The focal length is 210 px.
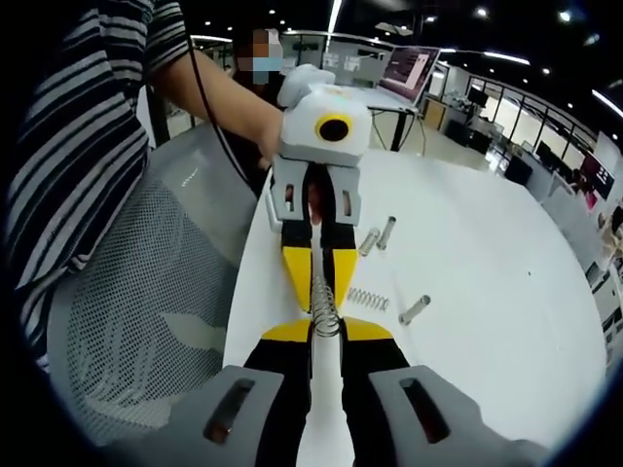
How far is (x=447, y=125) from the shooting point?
3.875m

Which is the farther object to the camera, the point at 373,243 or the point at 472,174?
the point at 472,174

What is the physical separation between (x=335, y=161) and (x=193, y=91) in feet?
0.782

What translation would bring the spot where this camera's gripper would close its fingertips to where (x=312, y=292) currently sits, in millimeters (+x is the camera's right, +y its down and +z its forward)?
(-10, -13, 32)

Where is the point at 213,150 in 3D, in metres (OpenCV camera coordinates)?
(-0.167, -0.125, 0.274)

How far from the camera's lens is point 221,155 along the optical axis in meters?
0.291

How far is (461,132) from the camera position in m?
3.716

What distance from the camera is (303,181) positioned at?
176 millimetres

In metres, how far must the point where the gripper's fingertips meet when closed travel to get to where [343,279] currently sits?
0.046

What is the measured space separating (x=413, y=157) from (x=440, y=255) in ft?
1.393

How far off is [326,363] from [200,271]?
0.189 meters

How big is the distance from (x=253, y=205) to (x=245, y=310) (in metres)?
0.200

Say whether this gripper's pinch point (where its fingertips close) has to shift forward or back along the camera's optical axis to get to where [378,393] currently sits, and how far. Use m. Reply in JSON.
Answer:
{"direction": "back", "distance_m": 0.082}

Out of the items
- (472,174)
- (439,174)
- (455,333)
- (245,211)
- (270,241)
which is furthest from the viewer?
(472,174)

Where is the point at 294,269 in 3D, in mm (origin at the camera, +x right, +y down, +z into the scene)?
(-20, 31, 158)

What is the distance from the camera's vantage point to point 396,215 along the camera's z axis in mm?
371

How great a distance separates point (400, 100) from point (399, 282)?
2.042 ft

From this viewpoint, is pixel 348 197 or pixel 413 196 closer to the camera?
pixel 348 197

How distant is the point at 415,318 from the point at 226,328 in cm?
25.0

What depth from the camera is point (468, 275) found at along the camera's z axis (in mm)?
277

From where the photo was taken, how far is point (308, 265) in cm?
16.1

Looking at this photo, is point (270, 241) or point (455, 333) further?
point (270, 241)

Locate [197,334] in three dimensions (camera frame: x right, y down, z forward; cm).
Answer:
(-15.0, 12.7, 19.5)

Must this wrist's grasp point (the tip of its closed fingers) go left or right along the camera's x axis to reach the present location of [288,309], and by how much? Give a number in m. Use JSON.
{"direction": "left", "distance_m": 0.042}

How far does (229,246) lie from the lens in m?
0.288

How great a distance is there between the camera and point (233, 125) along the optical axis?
237 millimetres

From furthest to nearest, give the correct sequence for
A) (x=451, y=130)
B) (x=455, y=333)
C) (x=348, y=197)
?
(x=451, y=130)
(x=455, y=333)
(x=348, y=197)
